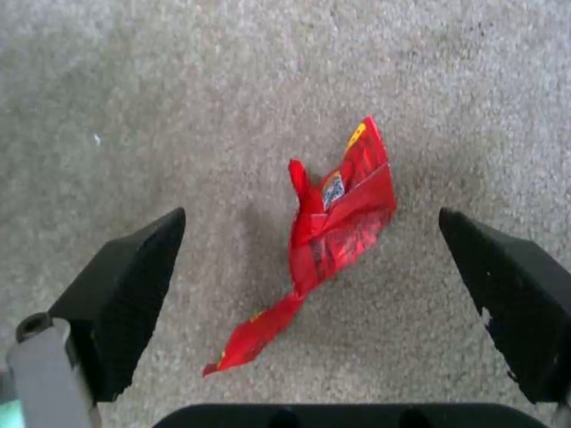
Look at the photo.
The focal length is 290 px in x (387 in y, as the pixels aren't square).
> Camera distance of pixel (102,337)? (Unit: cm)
6.7 centimeters
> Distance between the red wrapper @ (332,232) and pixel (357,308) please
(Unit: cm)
3.3 centimeters
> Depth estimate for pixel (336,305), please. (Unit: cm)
15.0 centimeters
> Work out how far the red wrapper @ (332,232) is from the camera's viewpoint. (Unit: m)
0.143 meters
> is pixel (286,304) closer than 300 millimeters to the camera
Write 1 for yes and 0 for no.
1
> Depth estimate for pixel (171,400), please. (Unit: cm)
15.1 centimeters
